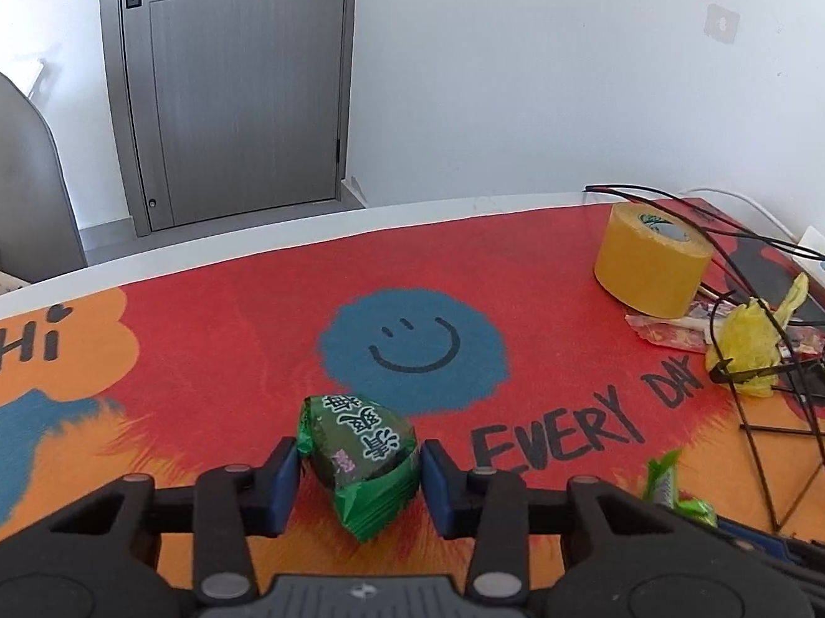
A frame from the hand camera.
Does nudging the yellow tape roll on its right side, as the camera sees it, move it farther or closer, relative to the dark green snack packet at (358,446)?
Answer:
closer
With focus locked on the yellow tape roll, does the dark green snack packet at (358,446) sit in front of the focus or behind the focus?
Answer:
in front of the focus
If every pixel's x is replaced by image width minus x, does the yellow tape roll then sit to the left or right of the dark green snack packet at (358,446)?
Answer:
left
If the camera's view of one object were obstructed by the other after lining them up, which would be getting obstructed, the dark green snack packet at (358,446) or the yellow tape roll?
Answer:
the yellow tape roll
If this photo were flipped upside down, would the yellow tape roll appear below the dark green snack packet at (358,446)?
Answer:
yes
